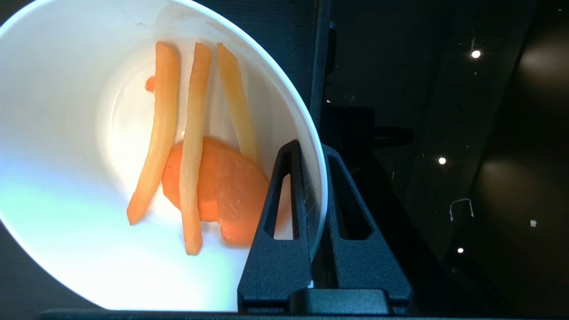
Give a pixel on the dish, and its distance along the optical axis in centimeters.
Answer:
(67, 134), 15.6 centimeters

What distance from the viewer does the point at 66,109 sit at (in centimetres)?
15.4

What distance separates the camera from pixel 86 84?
6.36 inches
